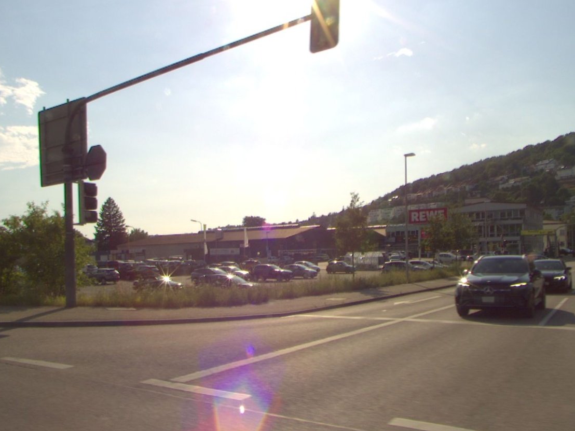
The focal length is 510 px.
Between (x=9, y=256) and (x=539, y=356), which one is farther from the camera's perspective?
(x=9, y=256)

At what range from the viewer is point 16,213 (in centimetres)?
1683

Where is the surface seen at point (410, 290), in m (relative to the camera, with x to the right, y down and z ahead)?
(6.25, 3.70, 26.41)

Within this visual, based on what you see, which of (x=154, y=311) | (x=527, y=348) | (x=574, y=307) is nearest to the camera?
(x=527, y=348)

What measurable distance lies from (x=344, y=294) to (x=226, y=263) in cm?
4970

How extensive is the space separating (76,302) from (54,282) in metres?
2.63

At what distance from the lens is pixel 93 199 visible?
13766 mm

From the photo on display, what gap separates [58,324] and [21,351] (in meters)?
3.56

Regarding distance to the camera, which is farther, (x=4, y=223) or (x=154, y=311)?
(x=4, y=223)

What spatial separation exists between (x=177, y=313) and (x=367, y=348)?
6477mm

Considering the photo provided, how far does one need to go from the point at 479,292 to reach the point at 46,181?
12682mm

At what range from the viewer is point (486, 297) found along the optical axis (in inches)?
528

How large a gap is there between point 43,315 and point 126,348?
483cm

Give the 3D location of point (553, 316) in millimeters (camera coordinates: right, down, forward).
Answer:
(7157, 2640, 14090)

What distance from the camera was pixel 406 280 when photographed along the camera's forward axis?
1263 inches

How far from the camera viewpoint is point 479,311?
15.7m

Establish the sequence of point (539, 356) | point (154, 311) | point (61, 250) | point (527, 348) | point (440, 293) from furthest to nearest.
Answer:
point (440, 293), point (61, 250), point (154, 311), point (527, 348), point (539, 356)

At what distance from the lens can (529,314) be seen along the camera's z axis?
43.9ft

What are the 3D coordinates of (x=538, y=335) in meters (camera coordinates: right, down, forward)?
(5.07, 2.35, 10.54)

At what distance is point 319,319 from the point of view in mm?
13770

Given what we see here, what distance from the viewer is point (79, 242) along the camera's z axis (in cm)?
1607

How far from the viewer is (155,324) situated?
39.4 ft
